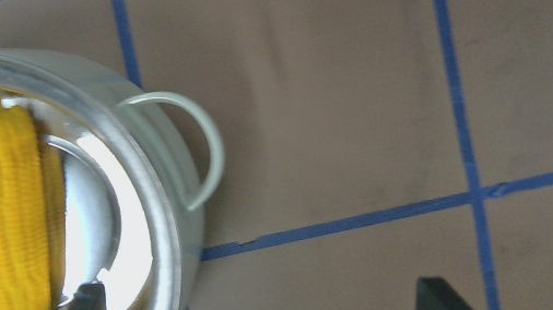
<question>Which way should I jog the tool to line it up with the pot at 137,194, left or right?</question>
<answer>I'm going with left.</answer>
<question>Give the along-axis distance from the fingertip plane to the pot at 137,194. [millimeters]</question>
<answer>111 millimeters or so.</answer>
